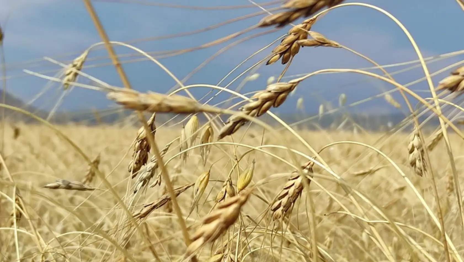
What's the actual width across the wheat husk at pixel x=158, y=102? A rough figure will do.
1 cm
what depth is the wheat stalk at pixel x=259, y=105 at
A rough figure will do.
47 cm
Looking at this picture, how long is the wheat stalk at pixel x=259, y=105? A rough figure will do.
7 cm
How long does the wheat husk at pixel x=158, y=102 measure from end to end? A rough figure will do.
6 cm
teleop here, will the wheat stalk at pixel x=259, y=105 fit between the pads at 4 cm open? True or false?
True
